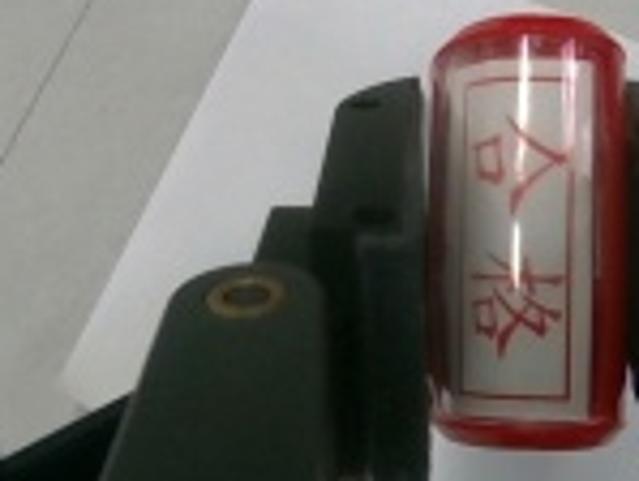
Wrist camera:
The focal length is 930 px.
Query: Please report the distance between the lens and point (70, 474). Report lengths in centimeters. Number only.
Result: 7.9
Query: Which object lies further away from the lens, point (315, 143) or point (448, 277)?
Result: point (315, 143)
Query: How far from the camera would you say point (576, 474) is? Report lengths in centimeters. Number only.
Result: 16.4
Query: How long would a straight line from point (315, 143) to point (36, 285) be? Report lengths in centimeters. Number only.
Result: 5.8
